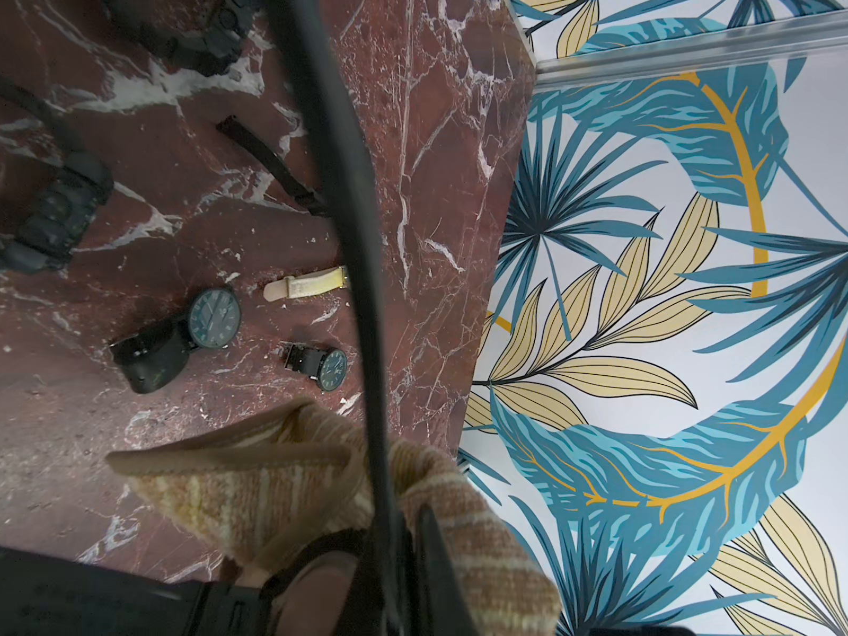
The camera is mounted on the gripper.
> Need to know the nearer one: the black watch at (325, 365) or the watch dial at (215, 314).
watch dial
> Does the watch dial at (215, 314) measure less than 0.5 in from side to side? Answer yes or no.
no
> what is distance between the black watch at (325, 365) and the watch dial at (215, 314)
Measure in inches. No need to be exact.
5
